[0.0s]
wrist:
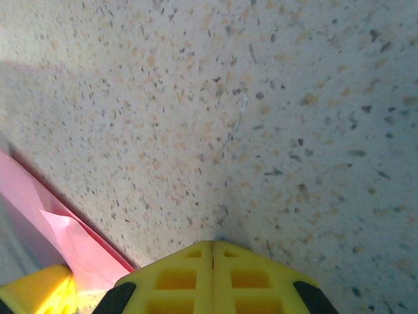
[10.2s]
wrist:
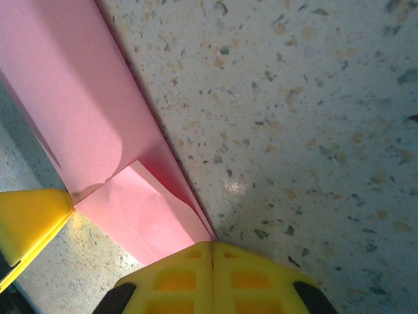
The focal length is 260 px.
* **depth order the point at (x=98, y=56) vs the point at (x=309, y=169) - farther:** The point at (x=98, y=56).
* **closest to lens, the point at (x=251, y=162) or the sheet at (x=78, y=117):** The point at (x=251, y=162).
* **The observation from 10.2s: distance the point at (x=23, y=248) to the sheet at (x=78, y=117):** 0.06 m.
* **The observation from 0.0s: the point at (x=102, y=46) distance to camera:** 0.11 m.
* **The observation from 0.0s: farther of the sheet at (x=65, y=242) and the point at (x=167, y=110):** The sheet at (x=65, y=242).
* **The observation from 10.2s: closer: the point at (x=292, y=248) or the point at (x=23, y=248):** The point at (x=292, y=248).
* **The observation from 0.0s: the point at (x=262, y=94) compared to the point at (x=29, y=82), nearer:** The point at (x=262, y=94).
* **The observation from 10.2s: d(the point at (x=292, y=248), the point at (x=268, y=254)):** 0.01 m.
